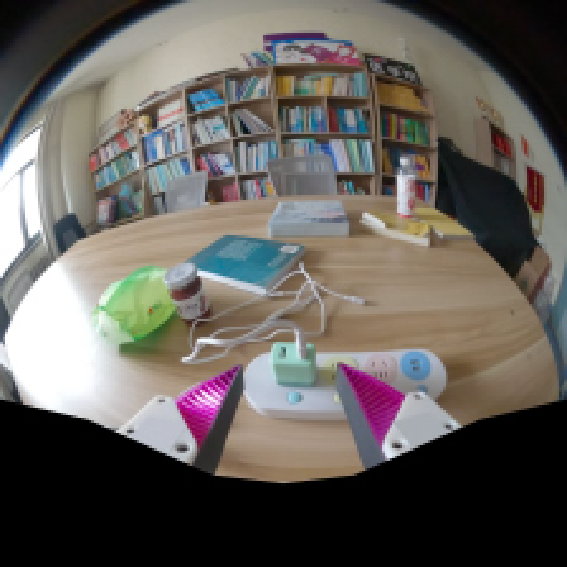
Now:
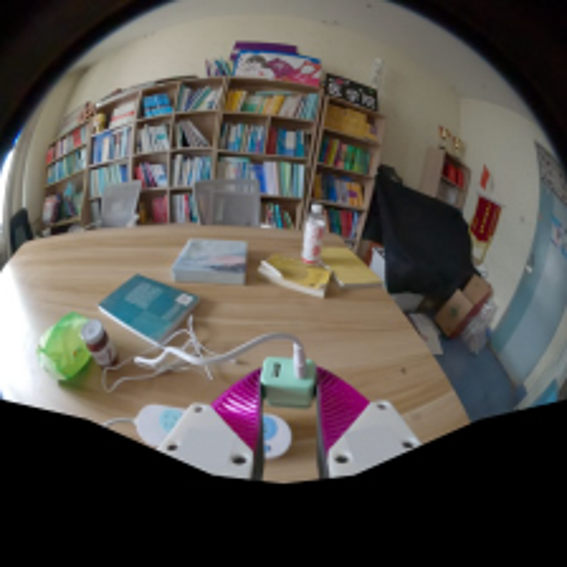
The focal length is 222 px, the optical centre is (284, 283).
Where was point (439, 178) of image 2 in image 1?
[490, 148]
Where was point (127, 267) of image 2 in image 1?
[213, 233]
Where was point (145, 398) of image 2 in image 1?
[253, 349]
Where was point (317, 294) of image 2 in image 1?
[422, 243]
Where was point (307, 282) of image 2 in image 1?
[411, 231]
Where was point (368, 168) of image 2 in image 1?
[428, 140]
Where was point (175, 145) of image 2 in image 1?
[236, 133]
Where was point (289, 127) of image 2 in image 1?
[346, 105]
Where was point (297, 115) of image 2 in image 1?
[350, 93]
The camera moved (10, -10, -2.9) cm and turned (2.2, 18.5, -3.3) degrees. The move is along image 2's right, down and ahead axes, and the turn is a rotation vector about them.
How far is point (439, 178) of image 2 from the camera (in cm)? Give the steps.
Same point in image 1: (490, 148)
Lens distortion: too large to triangulate
Depth: about 180.7 cm
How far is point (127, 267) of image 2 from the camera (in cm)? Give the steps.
Same point in image 1: (213, 233)
Lens distortion: too large to triangulate
Depth: about 59.9 cm
